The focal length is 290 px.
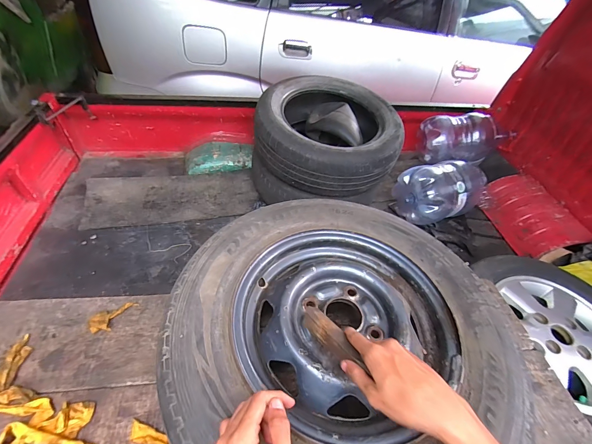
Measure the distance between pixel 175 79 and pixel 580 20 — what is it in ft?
5.689

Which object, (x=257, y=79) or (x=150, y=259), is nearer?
(x=150, y=259)

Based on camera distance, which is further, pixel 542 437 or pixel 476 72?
pixel 476 72

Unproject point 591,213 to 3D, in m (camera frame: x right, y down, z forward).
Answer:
(1.157, -0.034, 1.137)

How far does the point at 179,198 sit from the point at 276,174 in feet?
1.521

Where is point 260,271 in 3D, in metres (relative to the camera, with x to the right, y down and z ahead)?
(-0.065, 0.090, 0.522)

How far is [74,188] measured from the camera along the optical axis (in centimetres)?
121.6

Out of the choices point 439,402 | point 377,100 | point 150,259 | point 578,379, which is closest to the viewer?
point 439,402

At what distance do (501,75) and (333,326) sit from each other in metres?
1.825

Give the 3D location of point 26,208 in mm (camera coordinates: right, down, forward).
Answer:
(-997, -51, 1075)

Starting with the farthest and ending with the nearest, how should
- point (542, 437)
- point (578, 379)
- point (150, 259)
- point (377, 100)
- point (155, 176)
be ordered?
point (155, 176) > point (377, 100) > point (150, 259) > point (578, 379) > point (542, 437)

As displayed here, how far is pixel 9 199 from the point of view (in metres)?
1.021

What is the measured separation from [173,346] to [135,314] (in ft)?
0.784

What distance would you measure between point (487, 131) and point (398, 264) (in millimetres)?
1212

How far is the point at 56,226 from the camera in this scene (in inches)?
42.49

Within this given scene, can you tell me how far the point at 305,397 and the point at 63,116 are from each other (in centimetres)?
147.0

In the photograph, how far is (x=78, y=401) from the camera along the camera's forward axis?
18.42 inches

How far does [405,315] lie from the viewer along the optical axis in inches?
18.94

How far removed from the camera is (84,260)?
1.011 meters

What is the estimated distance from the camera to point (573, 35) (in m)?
1.097

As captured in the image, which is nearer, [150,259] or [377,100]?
[150,259]

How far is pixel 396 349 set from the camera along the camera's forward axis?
13.15 inches

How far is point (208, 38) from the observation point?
138.3cm
